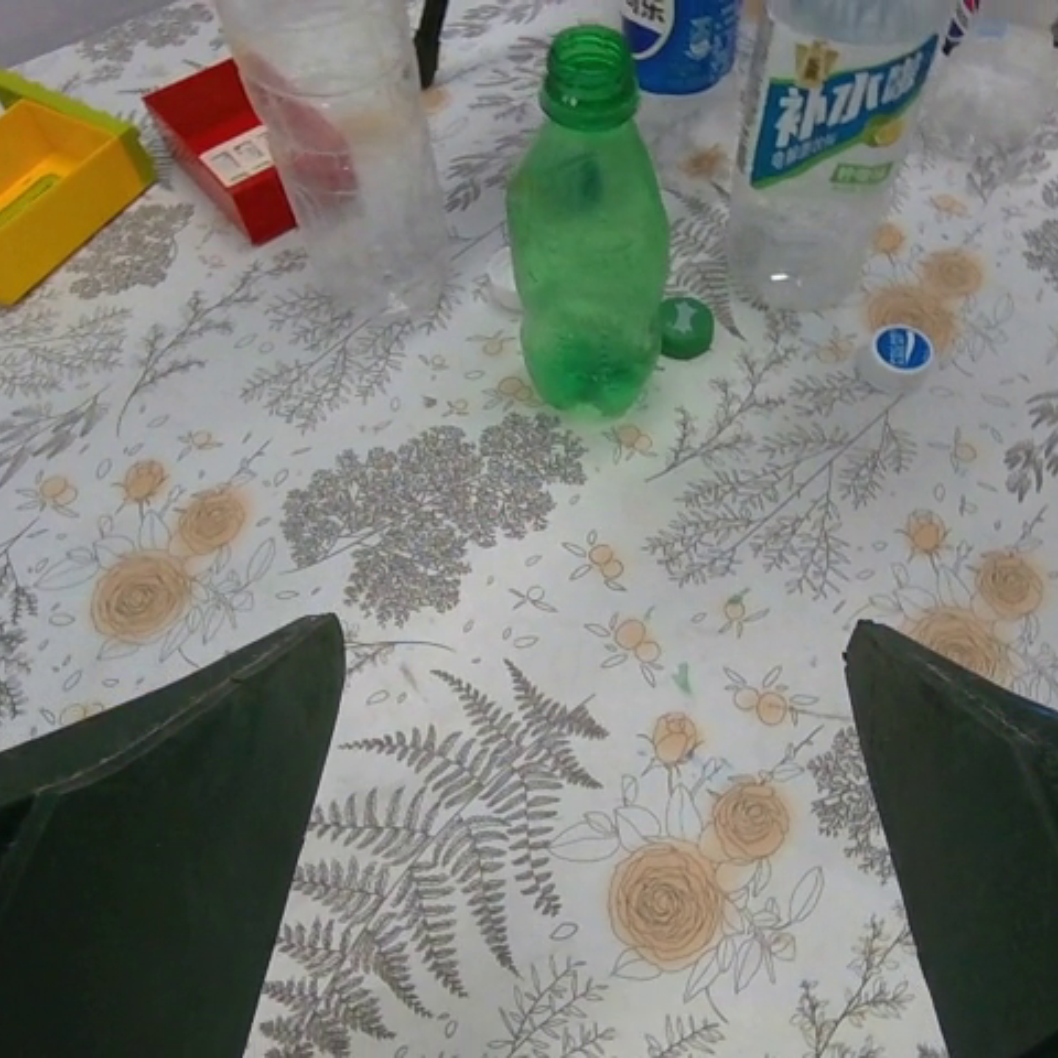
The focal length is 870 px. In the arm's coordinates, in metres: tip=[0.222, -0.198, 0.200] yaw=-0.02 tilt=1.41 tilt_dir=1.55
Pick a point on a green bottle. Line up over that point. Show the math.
Green bottle: at (589, 232)
Spot straight below the gripper: (584, 845)
Error right in the picture ≈ -0.003 m
Error up in the picture ≈ 0.177 m
Picture right, in the arm's axes = (cos(yaw), sin(yaw)) = (cos(-0.02), sin(-0.02)) = (1.000, -0.020)
Picture up, in the arm's axes = (-sin(yaw), cos(yaw)) = (0.020, 1.000)
Move = error right × picture right + error up × picture up = -0.003 × (1.000, -0.020) + 0.177 × (0.020, 1.000) = (0.001, 0.177) m
Goal = tip + move = (0.222, -0.198) + (0.001, 0.177) = (0.223, -0.021) m
Length of the move = √(0.001² + 0.177²) = 0.177 m
Lined up before moving (within 0.02 m)? 0.177 ≥ 0.02, so no
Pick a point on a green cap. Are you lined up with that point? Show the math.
Green cap: at (688, 320)
Spot straight below the gripper: (584, 845)
Error right in the picture ≈ 0.043 m
Error up in the picture ≈ 0.229 m
Picture right, in the arm's axes = (cos(yaw), sin(yaw)) = (cos(-0.02), sin(-0.02)) = (1.000, -0.020)
Picture up, in the arm's axes = (-sin(yaw), cos(yaw)) = (0.020, 1.000)
Move = error right × picture right + error up × picture up = 0.043 × (1.000, -0.020) + 0.229 × (0.020, 1.000) = (0.048, 0.228) m
Goal = tip + move = (0.222, -0.198) + (0.048, 0.228) = (0.270, 0.030) m
Length of the move = √(0.048² + 0.228²) = 0.233 m
Lined up (within 0.02 m)? 0.233 ≥ 0.02, so no
